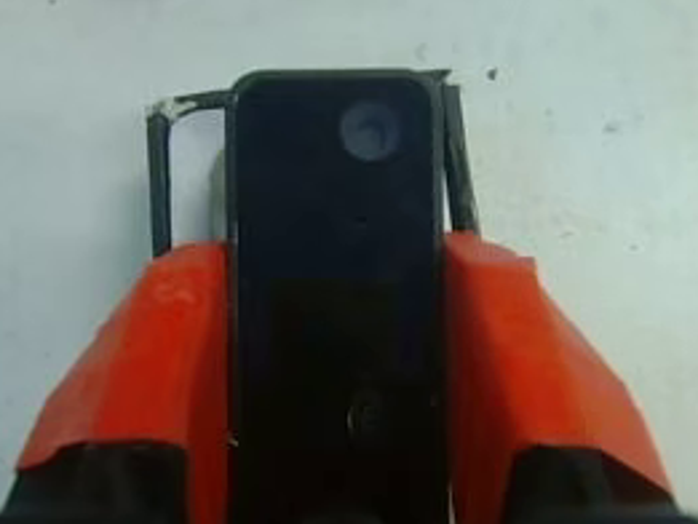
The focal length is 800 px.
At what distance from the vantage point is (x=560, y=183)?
0.490ft

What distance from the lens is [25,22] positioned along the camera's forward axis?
159mm

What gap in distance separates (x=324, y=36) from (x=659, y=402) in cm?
9.2

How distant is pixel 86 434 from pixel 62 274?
0.073 metres

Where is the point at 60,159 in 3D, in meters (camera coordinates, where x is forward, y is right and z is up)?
(0.149, -0.054, 0.019)

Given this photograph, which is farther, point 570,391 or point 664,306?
point 664,306

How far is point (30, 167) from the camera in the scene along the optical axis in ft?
0.488

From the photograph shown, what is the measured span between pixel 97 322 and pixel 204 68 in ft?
0.174

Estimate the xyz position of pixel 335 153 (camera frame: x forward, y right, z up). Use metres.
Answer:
(0.110, -0.002, 0.015)

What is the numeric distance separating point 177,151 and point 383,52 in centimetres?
5.0

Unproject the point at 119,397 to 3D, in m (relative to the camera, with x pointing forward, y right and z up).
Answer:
(0.080, -0.023, -0.014)

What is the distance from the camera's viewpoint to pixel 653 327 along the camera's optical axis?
0.140 meters

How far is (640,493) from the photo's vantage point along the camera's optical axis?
72 mm

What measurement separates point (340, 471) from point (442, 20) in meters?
0.095

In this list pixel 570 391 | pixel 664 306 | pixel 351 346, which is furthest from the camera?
pixel 664 306

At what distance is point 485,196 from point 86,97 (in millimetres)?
77

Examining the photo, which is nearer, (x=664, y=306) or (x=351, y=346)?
(x=351, y=346)

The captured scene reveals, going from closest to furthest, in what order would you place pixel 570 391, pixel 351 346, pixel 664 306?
pixel 570 391 → pixel 351 346 → pixel 664 306

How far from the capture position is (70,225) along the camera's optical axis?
0.145 metres

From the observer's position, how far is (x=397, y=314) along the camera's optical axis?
0.356ft

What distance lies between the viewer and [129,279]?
0.141 metres

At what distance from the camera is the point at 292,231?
0.359 ft
